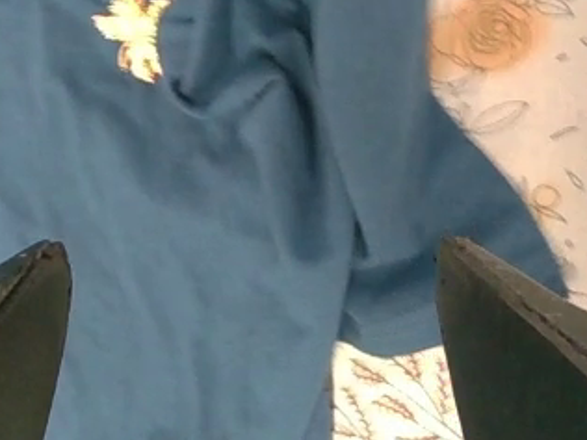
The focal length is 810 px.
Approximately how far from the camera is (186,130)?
1.037ft

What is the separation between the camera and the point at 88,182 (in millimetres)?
336

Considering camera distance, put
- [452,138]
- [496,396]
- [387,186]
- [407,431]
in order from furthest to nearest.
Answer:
1. [407,431]
2. [452,138]
3. [387,186]
4. [496,396]

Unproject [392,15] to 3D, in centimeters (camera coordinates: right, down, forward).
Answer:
(3.2, -6.6, 25.5)

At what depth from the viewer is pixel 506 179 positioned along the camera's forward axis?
289mm

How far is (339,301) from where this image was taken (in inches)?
10.93

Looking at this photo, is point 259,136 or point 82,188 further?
point 82,188

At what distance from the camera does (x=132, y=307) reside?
339 millimetres

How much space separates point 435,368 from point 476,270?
188mm

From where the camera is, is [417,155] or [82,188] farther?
[82,188]

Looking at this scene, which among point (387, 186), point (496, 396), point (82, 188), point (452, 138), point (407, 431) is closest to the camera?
point (496, 396)

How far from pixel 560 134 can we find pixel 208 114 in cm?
12.5

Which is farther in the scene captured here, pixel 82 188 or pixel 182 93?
pixel 82 188

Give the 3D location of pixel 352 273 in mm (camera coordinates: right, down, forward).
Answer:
(21, 19, 290)

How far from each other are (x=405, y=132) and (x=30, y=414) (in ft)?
0.576

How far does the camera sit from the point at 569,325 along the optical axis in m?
0.103

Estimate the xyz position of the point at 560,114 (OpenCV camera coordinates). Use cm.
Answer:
(9.2, -3.7, 28.1)

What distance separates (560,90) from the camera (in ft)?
0.919

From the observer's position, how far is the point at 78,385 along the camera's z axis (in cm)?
35.2

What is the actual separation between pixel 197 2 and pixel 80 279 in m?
0.133

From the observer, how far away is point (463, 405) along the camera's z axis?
13.5 centimetres

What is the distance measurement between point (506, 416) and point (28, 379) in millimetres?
71

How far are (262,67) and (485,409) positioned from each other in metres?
0.184
